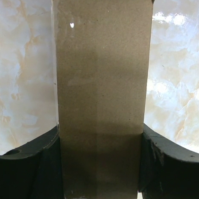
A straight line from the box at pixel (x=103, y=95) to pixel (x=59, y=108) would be 1 inch long.
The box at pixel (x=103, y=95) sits 4 inches from the camera.
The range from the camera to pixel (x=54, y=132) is 4 inches.
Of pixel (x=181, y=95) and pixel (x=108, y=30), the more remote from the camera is pixel (x=181, y=95).
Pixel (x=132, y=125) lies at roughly 4 inches from the camera.
